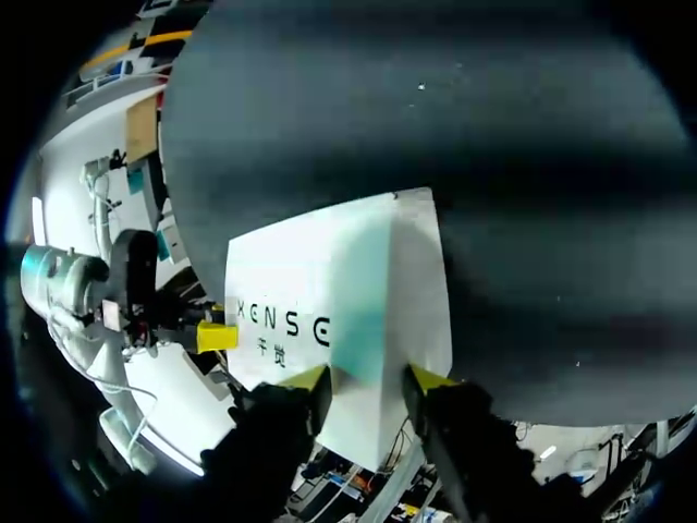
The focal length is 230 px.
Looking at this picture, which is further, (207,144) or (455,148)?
(207,144)

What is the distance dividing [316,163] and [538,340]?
0.669 feet

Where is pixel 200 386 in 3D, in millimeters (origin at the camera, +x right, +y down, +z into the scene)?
(-2402, 1567, 2447)

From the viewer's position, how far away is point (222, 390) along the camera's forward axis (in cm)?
276.6

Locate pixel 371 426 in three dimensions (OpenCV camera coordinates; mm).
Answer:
(4, 71, 94)

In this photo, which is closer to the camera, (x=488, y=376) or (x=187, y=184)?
(x=488, y=376)

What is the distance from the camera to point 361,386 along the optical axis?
0.099 m

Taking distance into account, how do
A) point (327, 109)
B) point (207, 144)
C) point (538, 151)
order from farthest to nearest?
point (207, 144) > point (327, 109) > point (538, 151)

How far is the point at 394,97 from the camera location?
0.329 ft

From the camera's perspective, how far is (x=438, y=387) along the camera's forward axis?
3.18 inches

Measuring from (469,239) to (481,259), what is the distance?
0.57 inches

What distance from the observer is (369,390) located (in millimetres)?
96

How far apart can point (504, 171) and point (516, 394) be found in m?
0.176

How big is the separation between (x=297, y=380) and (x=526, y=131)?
0.162 m

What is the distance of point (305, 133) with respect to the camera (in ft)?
0.474

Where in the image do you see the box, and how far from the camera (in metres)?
(349, 294), 0.106 metres

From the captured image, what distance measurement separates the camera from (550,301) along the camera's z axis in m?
0.104

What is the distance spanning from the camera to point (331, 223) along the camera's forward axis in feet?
0.380
